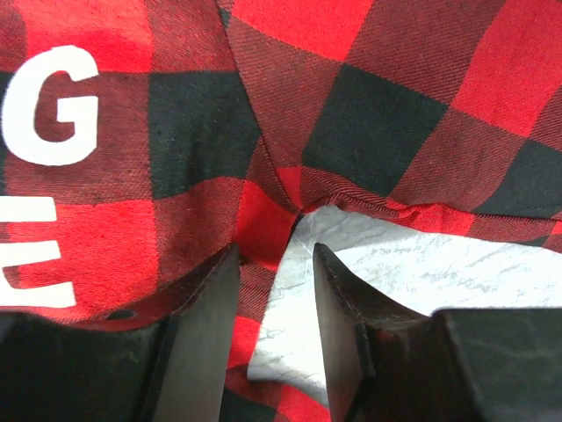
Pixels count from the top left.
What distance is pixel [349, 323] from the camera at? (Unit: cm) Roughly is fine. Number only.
7

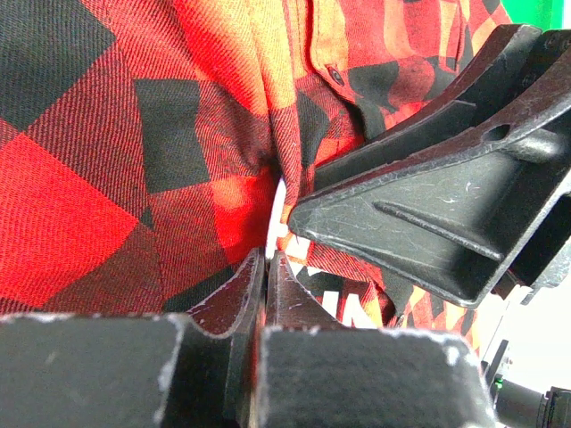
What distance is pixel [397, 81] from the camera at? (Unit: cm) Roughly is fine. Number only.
21

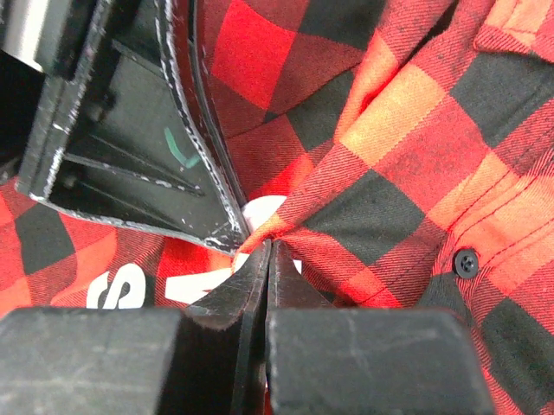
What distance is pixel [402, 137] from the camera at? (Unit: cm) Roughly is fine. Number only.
13

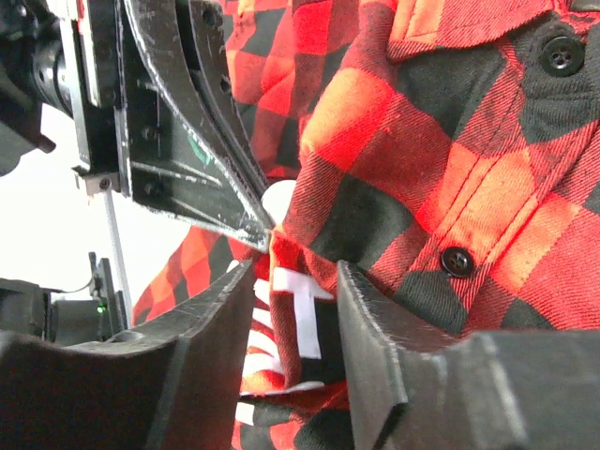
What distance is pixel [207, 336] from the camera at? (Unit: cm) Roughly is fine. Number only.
8

